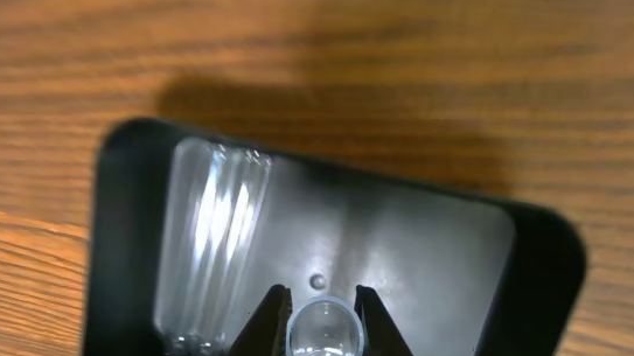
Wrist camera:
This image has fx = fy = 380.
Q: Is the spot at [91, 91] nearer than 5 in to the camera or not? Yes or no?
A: No.
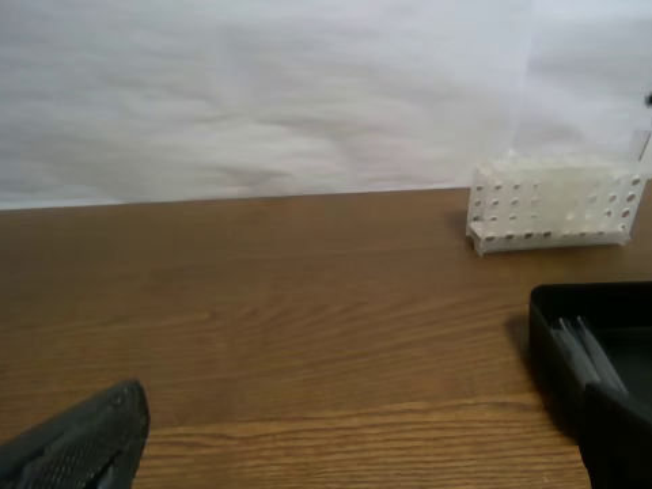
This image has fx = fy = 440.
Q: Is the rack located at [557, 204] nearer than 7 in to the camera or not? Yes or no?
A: No.
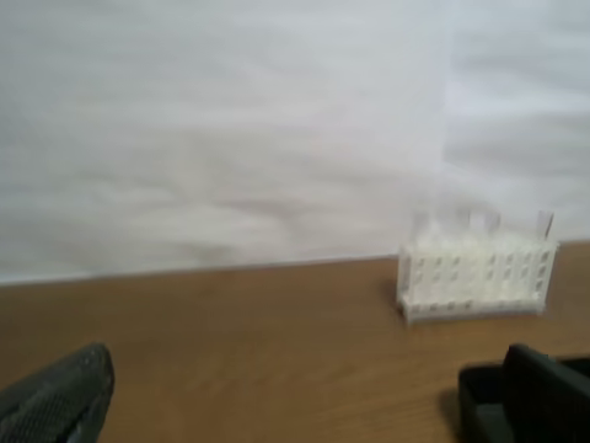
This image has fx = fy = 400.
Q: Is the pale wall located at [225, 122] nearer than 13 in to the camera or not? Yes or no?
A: No.
